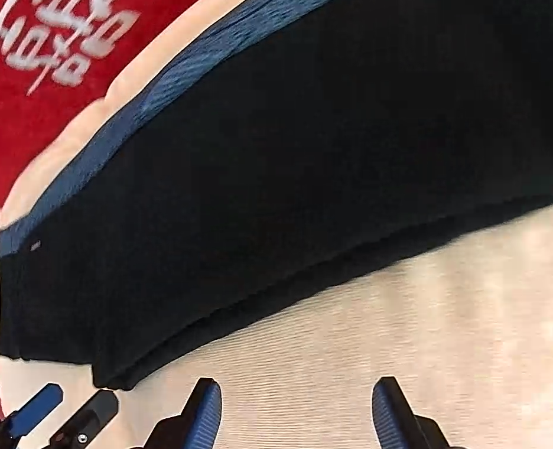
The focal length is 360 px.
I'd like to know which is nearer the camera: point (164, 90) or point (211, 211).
Point (211, 211).
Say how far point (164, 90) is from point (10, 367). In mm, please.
521 millimetres.
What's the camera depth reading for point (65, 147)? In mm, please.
404 millimetres.
